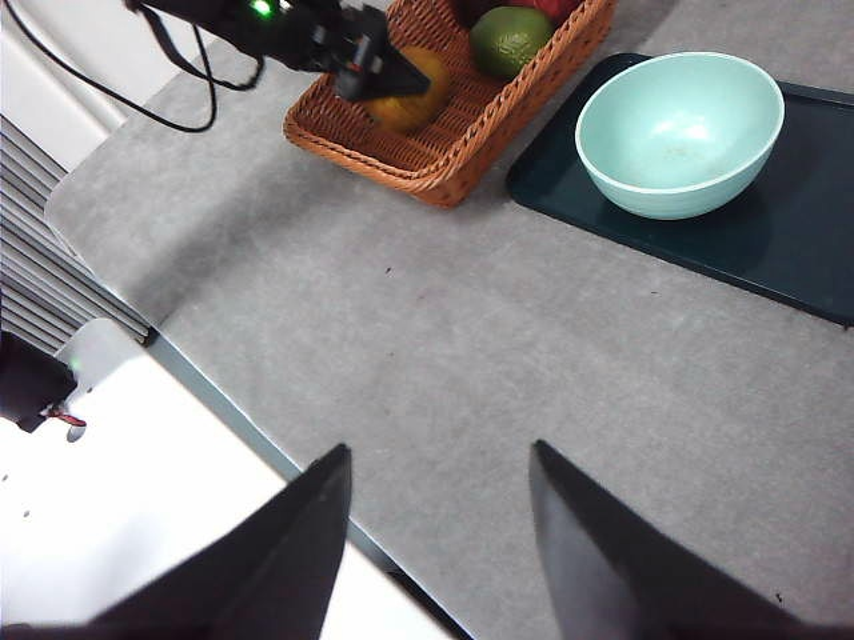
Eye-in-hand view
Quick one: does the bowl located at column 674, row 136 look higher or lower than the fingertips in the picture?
higher

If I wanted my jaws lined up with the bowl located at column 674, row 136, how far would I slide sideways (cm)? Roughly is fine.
right 16 cm

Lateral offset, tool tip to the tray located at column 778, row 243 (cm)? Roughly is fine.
right 21 cm

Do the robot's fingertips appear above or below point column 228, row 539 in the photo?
above

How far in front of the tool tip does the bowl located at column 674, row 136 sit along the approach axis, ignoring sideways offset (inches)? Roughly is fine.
13 in

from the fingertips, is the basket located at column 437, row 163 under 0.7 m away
yep

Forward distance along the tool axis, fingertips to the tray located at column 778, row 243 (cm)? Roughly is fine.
25 cm

